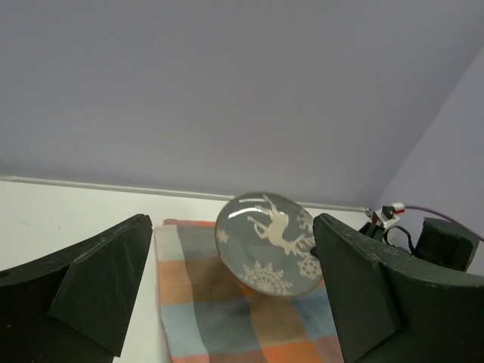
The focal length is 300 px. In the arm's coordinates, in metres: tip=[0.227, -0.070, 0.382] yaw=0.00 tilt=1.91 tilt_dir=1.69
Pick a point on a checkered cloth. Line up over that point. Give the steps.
Checkered cloth: at (217, 321)
Going straight down, the gripper lands: below the picture
Error right in the picture ≈ 0.073 m
Error up in the picture ≈ 0.201 m
Picture right, in the arm's axes = (cos(yaw), sin(yaw)) = (cos(0.00), sin(0.00)) = (1.000, 0.000)
Picture up, in the arm's axes = (-sin(yaw), cos(yaw)) = (0.000, 1.000)
Move = error right × picture right + error up × picture up = 0.073 × (1.000, 0.000) + 0.201 × (0.000, 1.000) = (0.073, 0.201) m
Goal = tip + move = (0.227, -0.070) + (0.073, 0.201) = (0.300, 0.131) m
Length of the move = √(0.073² + 0.201²) = 0.214 m
Lined up already (within 0.02 m)? 0.214 ≥ 0.02, so no
